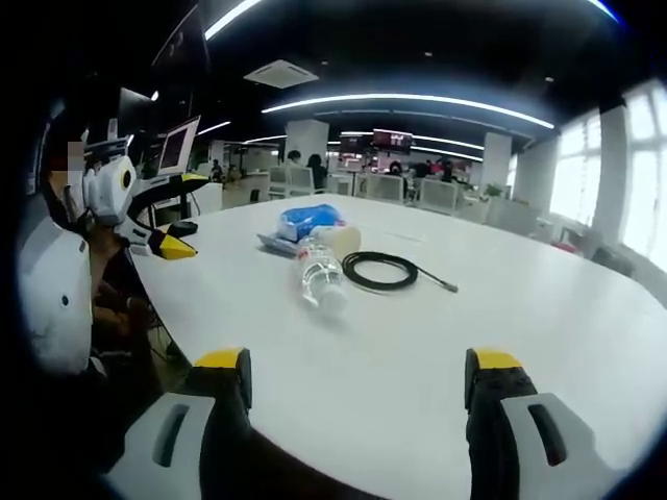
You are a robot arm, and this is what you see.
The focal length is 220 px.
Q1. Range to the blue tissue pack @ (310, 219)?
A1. 471 millimetres.

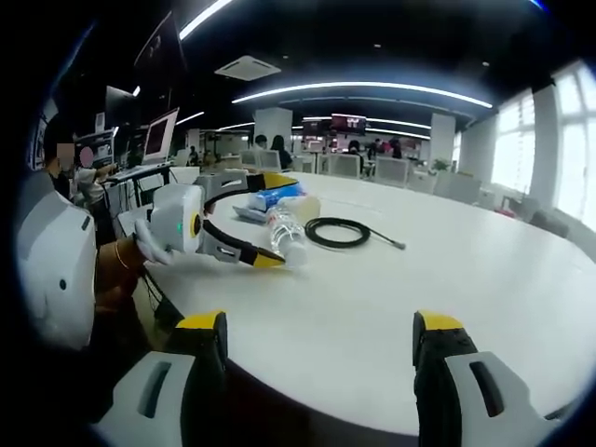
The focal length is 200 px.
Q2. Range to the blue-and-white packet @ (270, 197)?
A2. 475 millimetres.

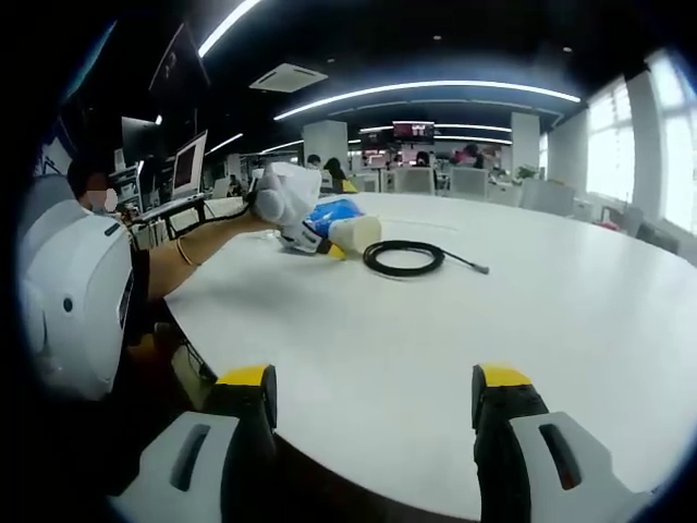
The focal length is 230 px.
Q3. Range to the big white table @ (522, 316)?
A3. 229 millimetres.

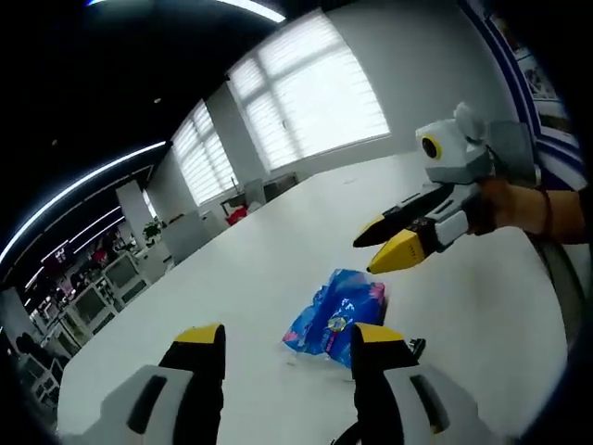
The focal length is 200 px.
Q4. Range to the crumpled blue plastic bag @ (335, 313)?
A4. 205 millimetres.

